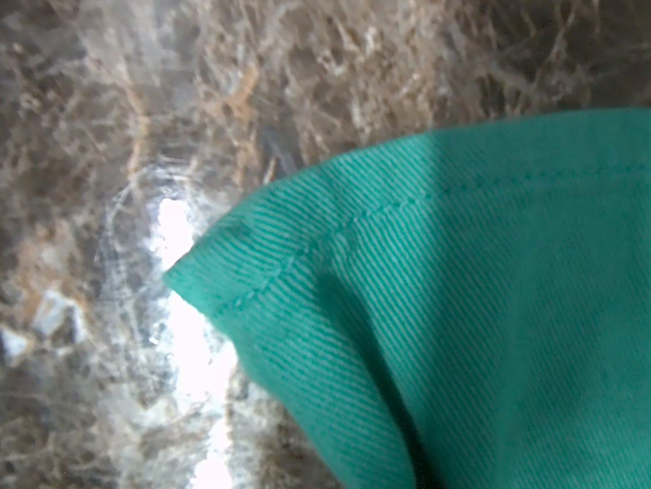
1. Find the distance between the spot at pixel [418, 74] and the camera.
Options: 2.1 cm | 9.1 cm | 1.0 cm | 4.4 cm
9.1 cm
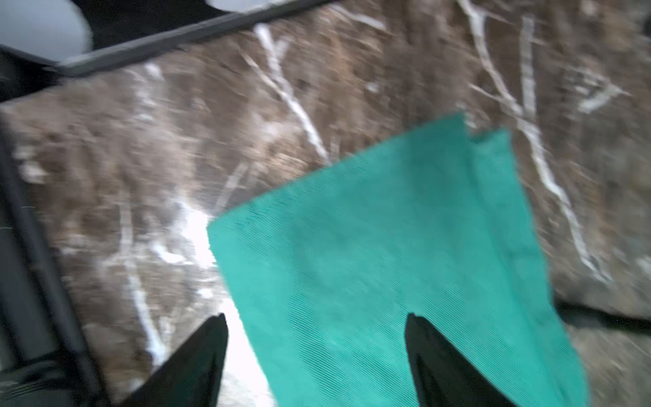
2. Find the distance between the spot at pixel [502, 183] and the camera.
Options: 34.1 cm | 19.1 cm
19.1 cm
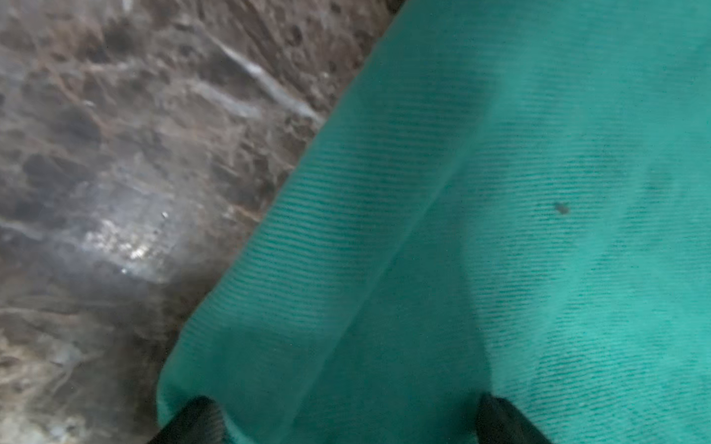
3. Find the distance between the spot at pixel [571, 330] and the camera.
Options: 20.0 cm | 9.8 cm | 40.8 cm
9.8 cm
